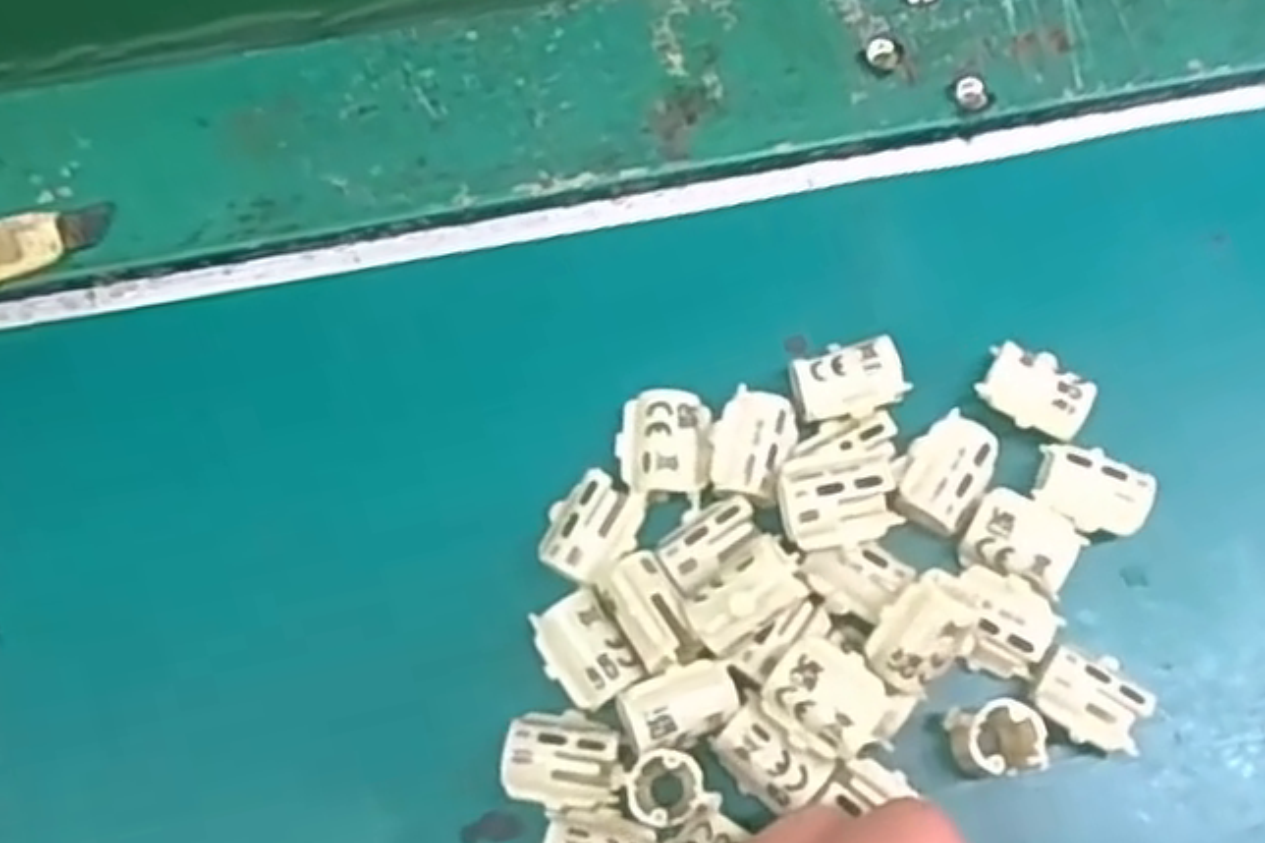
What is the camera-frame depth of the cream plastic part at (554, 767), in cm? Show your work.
Edges: (499, 762), (623, 761)
Physical size across the view: about 2.4 cm
Size in pixels = sqrt((623 - 499)^2 + (762 - 761)^2) = 124 px
Focal length: about 1320 px
Distance = focal length * physical size / size in pixels = 1320 * 2.4 / 124 = 25.5 cm
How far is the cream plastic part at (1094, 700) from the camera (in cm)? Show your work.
Edges: (1042, 665), (1151, 715)
Physical size across the view: about 2.4 cm
Size in pixels = sqrt((1151 - 1042)^2 + (715 - 665)^2) = 120 px
Distance = focal length * physical size / size in pixels = 1320 * 2.4 / 120 = 26.4 cm
